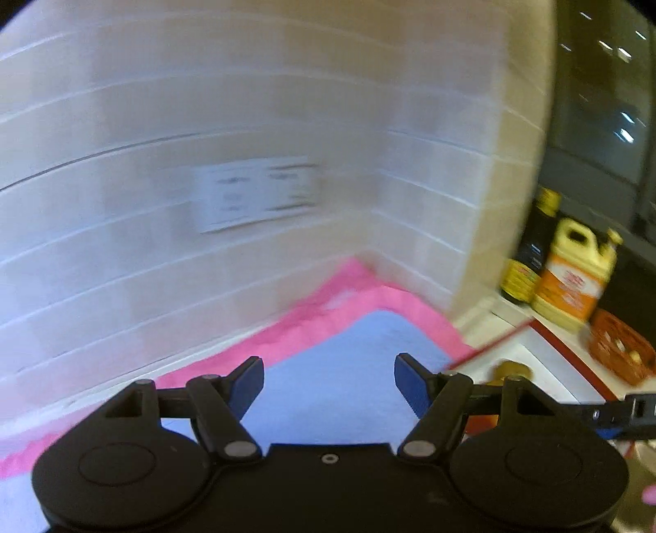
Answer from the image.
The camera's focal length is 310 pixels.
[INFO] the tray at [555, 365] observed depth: 419 mm
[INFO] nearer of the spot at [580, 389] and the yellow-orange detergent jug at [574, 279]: The spot at [580, 389]
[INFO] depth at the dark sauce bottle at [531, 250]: 563 mm
